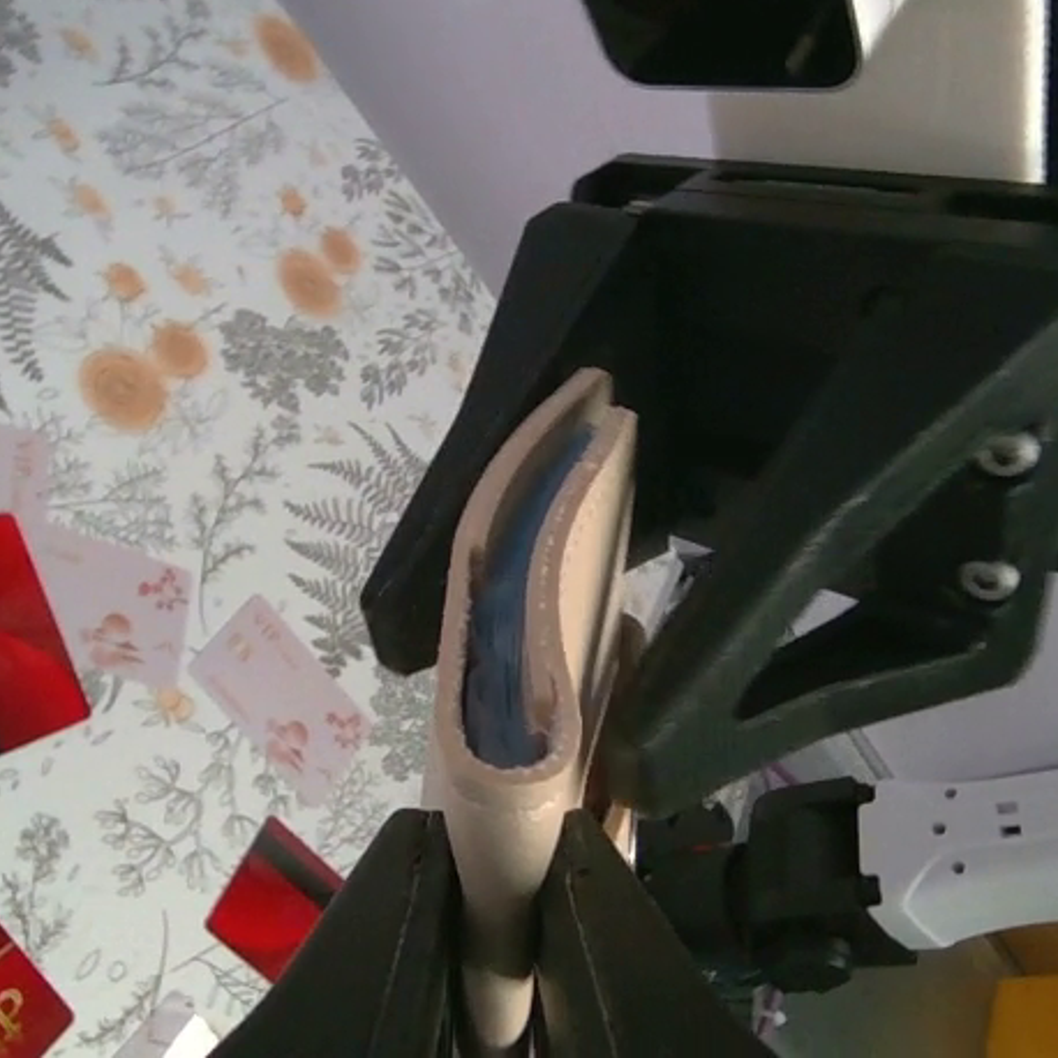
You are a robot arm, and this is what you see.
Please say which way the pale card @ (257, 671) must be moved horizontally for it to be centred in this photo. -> Right.
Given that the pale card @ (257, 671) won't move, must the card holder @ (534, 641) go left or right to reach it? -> Left.
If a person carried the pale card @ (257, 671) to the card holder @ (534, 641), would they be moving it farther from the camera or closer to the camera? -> Closer.
